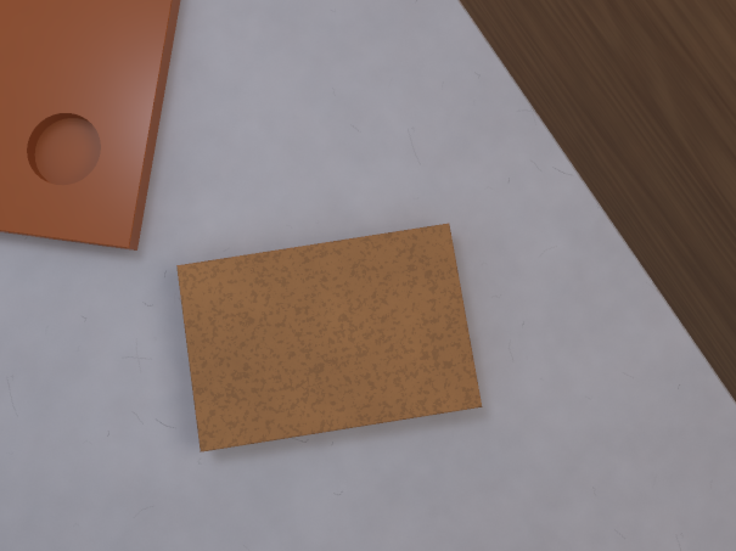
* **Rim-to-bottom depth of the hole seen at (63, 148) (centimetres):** 1.2
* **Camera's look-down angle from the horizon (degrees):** 86
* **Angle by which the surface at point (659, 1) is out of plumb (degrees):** 0
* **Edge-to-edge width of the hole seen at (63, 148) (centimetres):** 4.8
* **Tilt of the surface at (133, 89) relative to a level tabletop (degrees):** 0
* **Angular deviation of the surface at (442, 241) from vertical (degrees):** 90
